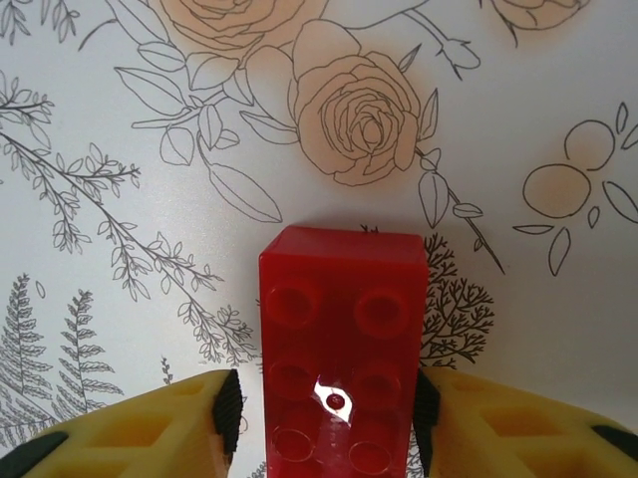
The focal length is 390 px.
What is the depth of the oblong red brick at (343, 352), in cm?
7.7
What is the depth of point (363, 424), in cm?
7.8
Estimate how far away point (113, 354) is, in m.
0.11
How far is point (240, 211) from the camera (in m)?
0.09
